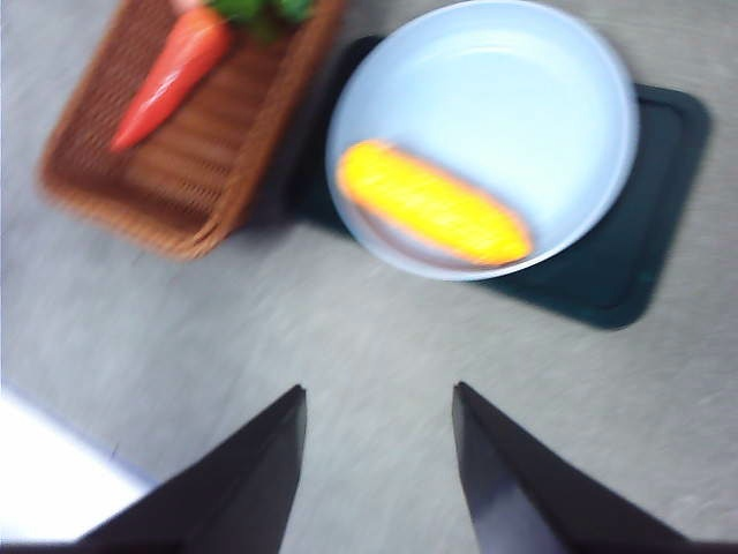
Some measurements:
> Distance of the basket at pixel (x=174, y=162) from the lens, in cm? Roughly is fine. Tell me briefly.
The basket at pixel (x=174, y=162) has a depth from the camera of 44 cm.
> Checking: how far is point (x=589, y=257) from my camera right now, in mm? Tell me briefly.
Along the camera's viewing axis, point (x=589, y=257) is 336 mm out.
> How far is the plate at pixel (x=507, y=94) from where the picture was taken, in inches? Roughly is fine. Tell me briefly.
The camera is separated from the plate at pixel (x=507, y=94) by 15 in.
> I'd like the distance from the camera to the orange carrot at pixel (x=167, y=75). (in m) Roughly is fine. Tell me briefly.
In camera coordinates, the orange carrot at pixel (x=167, y=75) has a depth of 0.43 m.
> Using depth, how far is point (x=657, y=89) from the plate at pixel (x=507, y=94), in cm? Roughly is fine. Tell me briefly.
As the crow flies, point (x=657, y=89) to the plate at pixel (x=507, y=94) is 10 cm.
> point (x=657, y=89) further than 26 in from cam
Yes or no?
No.
